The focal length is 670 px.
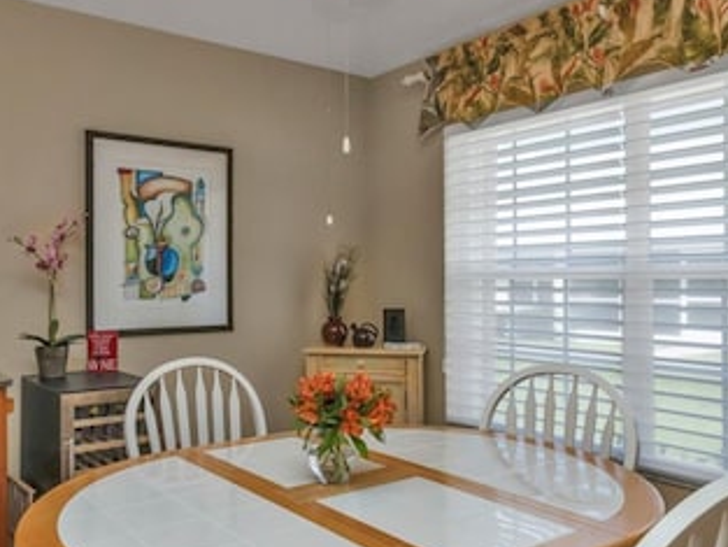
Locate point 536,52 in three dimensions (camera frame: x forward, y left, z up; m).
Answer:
(3.06, -0.73, 0.97)

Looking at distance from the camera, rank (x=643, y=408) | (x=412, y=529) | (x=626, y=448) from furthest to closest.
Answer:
1. (x=643, y=408)
2. (x=626, y=448)
3. (x=412, y=529)

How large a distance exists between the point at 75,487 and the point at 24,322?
56.6 inches

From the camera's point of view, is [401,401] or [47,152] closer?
[47,152]

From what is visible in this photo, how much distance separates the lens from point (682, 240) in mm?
2688

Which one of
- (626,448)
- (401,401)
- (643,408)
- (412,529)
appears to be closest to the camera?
(412,529)

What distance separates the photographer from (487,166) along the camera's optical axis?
11.0 feet

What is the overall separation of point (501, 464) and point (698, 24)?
176cm

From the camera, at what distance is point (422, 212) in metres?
3.71

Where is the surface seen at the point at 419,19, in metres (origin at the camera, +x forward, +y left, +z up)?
(3.17, -0.24, 1.18)

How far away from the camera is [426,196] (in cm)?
368

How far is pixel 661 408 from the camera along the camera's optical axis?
2741mm

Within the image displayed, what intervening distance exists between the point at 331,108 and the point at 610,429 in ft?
7.90

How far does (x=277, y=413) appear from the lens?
3.62 m

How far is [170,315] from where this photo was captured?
10.4ft

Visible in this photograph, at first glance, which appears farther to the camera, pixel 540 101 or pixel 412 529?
pixel 540 101

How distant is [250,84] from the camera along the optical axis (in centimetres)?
350

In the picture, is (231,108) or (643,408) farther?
(231,108)

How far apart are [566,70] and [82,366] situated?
246 centimetres

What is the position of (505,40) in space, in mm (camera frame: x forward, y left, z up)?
(3183, -625, 1064)

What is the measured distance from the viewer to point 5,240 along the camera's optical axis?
8.75ft

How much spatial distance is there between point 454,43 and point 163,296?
1.93 metres

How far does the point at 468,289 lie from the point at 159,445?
1.79 m
